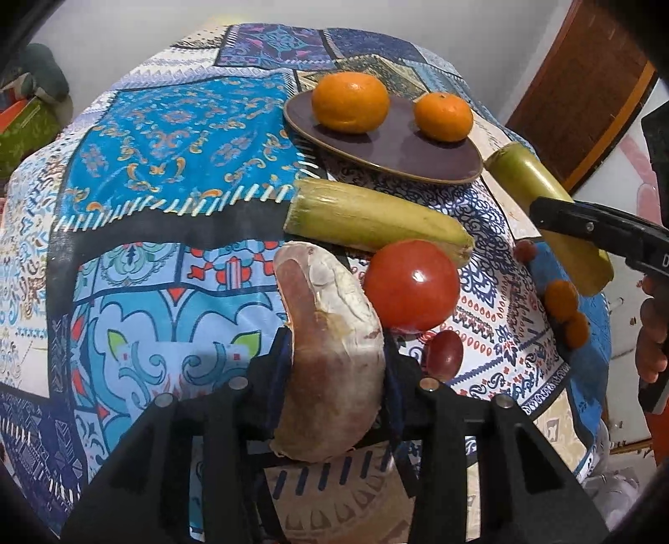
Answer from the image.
Query: In terms of depth, which comes first from the camera: the spot at column 186, row 401 or the spot at column 152, row 142? Tell me briefly.
Result: Going with the spot at column 186, row 401.
Query: In terms of depth, which comes first from the camera: the spot at column 417, row 118 or the spot at column 298, row 443? Tell me briefly.
Result: Going with the spot at column 298, row 443.
Query: In terms of depth, which comes first from the camera: the spot at column 330, row 308 or the spot at column 339, row 158? Tell me briefly.
Result: Going with the spot at column 330, row 308.
Query: what's the real distance the spot at column 417, row 118 to the spot at column 330, row 308
(in mm) Tell me briefly.
Result: Estimated: 228 millimetres.
Query: Could you check if the spot at column 274, row 347 is closer to the camera than 200 millimetres? Return a boolean.
Result: true
Query: distance from the spot at column 186, row 401 to the spot at column 152, row 142? (in mm) Answer in a sentence.
Result: I'd say 205 millimetres.
Query: How far is the spot at column 274, row 347 to the spot at column 339, row 158? (in mm) Tell me briefly.
Result: Looks like 155 millimetres.
